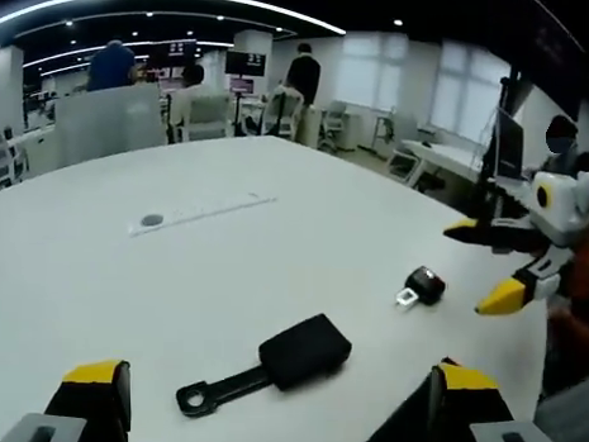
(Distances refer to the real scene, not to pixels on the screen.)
<question>I want to know how far point (118, 32) is from point (416, 60).</question>
<answer>5.43 m</answer>
<question>Where along the depth axis is point (416, 60), counting from the camera?</question>
<answer>3.42 m</answer>
<question>Guess how far point (266, 236) is from the lens.</question>
<answer>0.40 m</answer>
<question>Determine whether point (381, 65) is positioned at a distance of less than 9 m from the camera. Write 1 for yes and 0 for no.</question>
<answer>1</answer>
